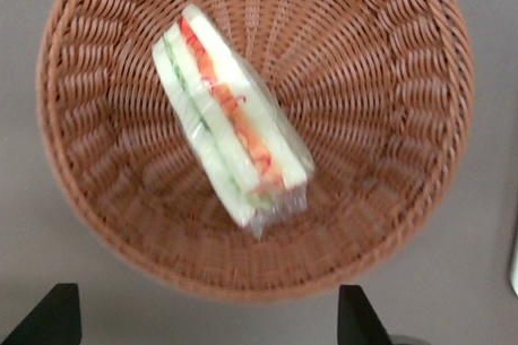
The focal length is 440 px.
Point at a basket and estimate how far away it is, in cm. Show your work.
Location: (94, 43)
Edges: (36, 87), (471, 87)
Apparent size = 471 - 36 = 435 px
True size ≈ 28.6 cm
Depth = focal length · true size / apparent size = 440 · 28.6 / 435 = 28.9 cm
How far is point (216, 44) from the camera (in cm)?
26.6
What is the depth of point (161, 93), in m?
0.329
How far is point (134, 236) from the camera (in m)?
0.335
